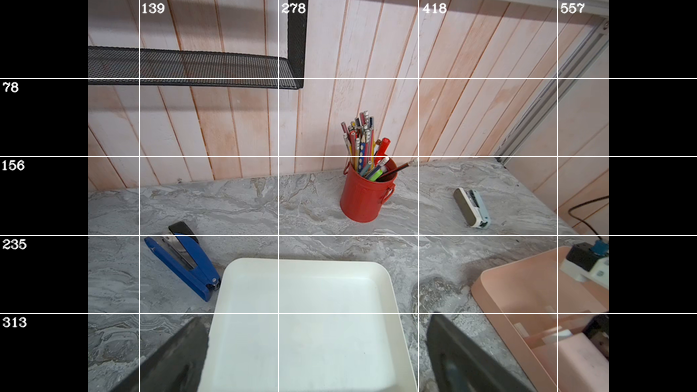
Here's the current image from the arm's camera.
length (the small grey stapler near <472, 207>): 100mm
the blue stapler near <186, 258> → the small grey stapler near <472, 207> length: 590mm
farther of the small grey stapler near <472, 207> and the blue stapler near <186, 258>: the small grey stapler
